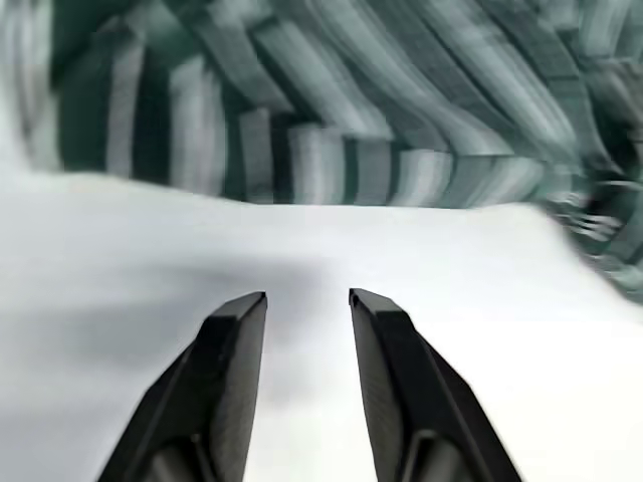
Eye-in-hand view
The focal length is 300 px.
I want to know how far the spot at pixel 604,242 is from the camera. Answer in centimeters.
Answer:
~19.7cm
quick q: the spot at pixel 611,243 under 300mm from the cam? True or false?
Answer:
true
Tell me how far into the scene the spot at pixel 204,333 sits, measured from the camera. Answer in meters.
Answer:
~0.071m
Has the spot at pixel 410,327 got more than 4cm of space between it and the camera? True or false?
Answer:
true
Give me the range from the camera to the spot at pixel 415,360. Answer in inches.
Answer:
~2.5in
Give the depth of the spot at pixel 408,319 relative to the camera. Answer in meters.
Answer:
~0.074m
